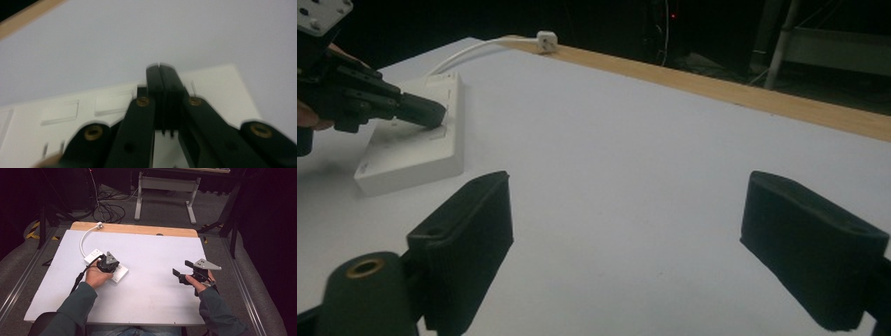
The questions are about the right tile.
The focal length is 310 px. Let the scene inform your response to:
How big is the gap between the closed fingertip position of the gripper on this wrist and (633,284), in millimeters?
112

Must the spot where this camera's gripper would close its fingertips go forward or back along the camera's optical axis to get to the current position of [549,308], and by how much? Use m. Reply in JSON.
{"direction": "forward", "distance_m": 0.077}

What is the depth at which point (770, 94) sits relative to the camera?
0.414 metres

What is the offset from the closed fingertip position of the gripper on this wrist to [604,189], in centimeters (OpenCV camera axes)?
(0.1, 1.3, 15.6)

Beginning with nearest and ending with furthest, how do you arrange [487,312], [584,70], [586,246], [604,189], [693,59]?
[487,312], [586,246], [604,189], [584,70], [693,59]

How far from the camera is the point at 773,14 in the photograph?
160.0cm

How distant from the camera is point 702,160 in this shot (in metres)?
0.291

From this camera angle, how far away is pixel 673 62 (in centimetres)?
205.1

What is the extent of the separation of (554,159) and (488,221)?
231 millimetres

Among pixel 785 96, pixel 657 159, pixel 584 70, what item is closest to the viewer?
pixel 657 159

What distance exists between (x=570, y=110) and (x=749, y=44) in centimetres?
169.0

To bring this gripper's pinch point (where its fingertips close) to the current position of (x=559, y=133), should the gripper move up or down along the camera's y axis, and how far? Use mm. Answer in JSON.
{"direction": "up", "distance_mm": 45}

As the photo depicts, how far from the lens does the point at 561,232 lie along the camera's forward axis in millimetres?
234

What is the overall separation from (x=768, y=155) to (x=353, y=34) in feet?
2.584

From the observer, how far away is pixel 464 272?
0.217 feet

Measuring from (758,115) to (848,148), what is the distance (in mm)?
90

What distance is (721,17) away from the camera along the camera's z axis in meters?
1.766

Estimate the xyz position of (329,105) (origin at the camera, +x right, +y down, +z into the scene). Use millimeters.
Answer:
(-224, -53, 257)

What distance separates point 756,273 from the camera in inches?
7.85

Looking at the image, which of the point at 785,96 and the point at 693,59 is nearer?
the point at 785,96

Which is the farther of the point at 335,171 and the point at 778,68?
the point at 778,68

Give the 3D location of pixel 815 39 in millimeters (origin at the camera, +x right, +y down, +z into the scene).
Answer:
(977, -562, 1327)

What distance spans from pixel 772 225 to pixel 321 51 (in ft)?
1.018

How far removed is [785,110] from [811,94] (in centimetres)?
154.0

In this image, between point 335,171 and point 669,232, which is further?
point 335,171

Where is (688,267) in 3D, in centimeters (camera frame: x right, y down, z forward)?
(6.5, 6.7, 20.6)

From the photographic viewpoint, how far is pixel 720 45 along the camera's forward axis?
6.044 feet
